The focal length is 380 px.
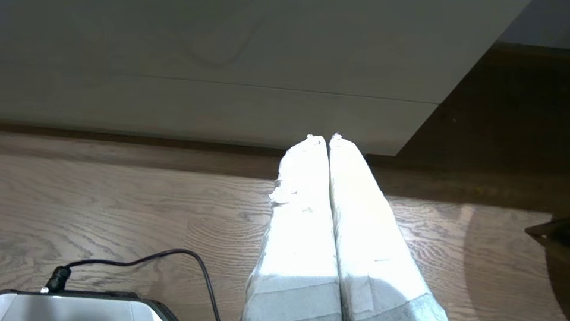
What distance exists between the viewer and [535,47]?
0.990 metres

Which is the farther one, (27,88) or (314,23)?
(27,88)

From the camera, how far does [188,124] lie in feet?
2.536

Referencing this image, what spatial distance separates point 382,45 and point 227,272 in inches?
23.31

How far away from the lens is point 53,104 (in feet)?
2.449

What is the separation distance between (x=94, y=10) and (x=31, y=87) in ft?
1.030

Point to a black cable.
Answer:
(162, 254)

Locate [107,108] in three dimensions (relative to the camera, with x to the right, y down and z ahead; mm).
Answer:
(-338, -99, 743)

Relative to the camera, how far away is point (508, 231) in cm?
87.8

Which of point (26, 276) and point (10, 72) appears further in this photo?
point (26, 276)

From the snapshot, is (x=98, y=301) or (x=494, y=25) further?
(x=98, y=301)

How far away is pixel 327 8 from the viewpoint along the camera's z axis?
1.362 feet

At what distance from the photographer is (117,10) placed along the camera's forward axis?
462mm

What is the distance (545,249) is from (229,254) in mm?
734

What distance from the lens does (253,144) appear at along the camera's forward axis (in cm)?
85.4

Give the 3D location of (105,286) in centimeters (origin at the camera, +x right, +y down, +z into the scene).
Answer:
(-38.9, 27.4, 83.2)

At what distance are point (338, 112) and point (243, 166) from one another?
0.342m

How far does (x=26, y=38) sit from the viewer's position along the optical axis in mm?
541
